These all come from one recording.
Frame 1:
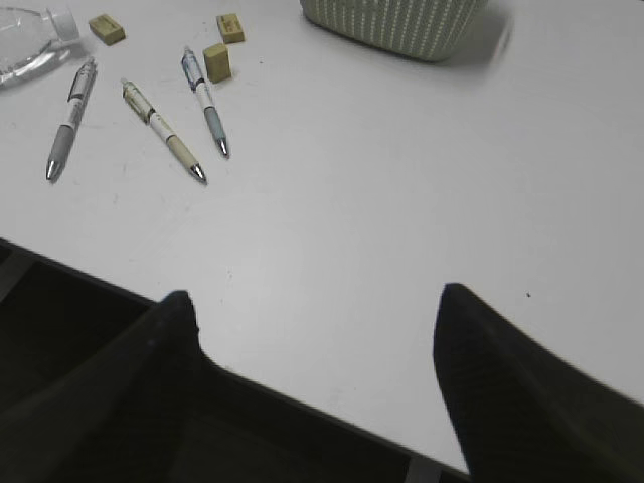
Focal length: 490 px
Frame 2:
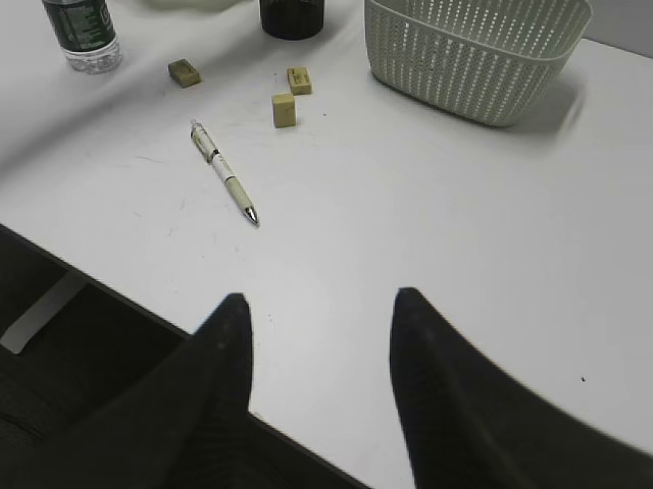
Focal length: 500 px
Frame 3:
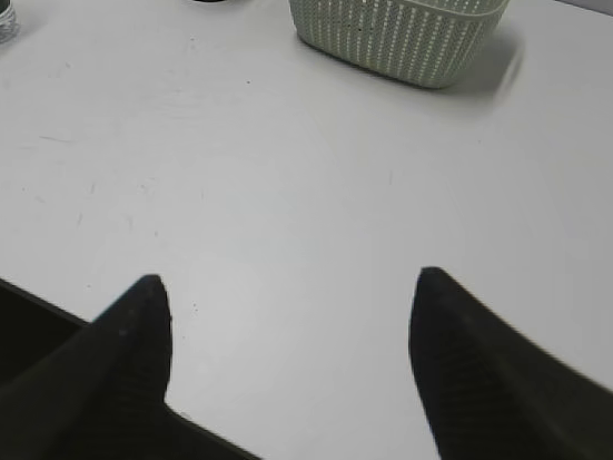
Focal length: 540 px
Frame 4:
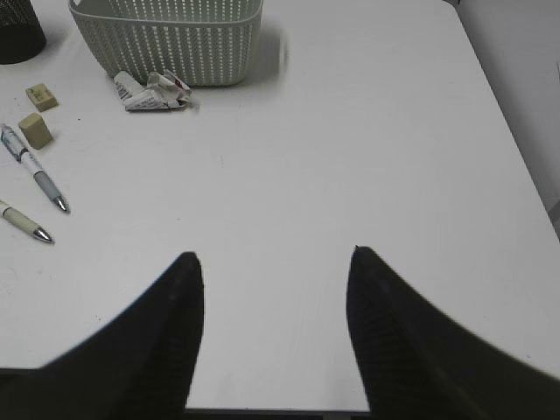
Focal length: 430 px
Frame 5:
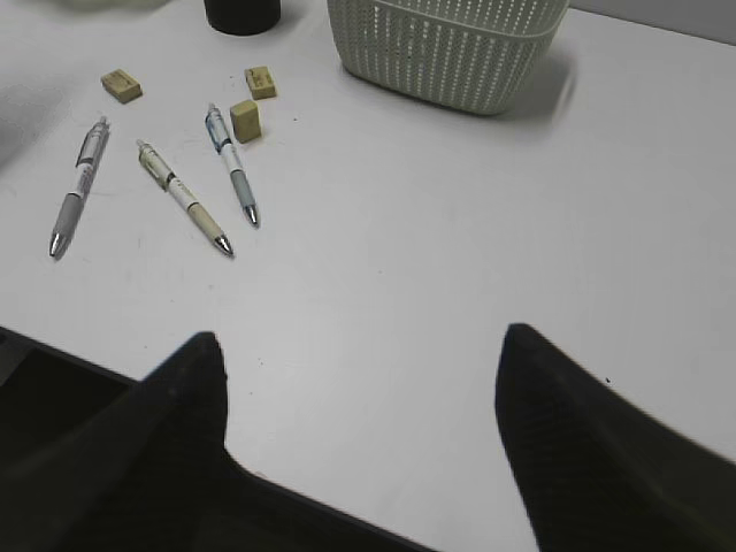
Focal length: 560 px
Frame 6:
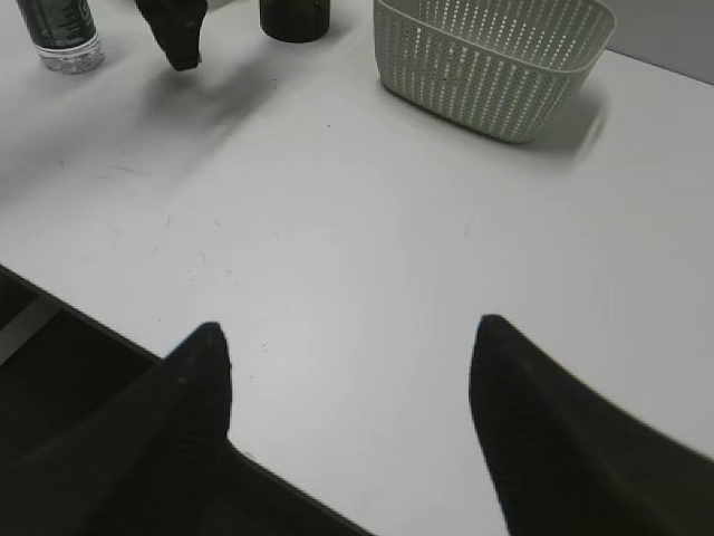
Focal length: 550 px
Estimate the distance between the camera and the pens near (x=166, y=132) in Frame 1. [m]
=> 0.436 meters
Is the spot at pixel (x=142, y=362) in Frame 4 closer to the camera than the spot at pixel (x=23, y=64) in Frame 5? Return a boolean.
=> True
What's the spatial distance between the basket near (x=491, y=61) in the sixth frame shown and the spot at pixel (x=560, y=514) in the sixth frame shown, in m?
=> 0.429 meters
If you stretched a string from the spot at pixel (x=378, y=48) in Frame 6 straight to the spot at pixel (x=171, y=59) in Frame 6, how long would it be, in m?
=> 0.190 meters
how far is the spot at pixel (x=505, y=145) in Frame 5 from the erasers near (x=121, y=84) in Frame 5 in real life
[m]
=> 0.347 meters
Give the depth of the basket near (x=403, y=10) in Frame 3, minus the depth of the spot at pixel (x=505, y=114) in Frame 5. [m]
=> -0.075 meters
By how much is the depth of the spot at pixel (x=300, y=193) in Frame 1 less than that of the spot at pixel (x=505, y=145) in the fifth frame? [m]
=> 0.084 meters
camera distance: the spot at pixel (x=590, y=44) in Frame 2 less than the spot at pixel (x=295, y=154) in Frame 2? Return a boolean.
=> False
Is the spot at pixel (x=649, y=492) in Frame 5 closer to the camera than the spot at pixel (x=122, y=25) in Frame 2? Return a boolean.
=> True
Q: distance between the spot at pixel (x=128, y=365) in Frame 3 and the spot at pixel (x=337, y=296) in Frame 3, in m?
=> 0.293 meters
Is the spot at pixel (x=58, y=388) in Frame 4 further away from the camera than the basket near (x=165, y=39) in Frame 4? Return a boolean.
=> False
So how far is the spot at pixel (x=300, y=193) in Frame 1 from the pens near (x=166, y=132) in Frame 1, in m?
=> 0.133 meters
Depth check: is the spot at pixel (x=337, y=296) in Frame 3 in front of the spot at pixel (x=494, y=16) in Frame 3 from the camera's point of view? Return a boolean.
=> True
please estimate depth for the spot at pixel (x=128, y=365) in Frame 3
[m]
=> 0.093 meters
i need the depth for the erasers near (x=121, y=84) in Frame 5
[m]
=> 0.509 meters
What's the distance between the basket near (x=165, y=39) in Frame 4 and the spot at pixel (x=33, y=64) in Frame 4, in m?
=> 0.198 meters
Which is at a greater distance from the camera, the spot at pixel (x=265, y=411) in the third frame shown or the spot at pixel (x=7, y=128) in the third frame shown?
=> The spot at pixel (x=7, y=128) in the third frame shown
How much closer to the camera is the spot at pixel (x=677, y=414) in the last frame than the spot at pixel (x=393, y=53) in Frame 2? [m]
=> 0.144 meters
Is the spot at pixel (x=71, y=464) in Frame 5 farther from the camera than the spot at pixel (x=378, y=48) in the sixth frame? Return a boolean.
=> False
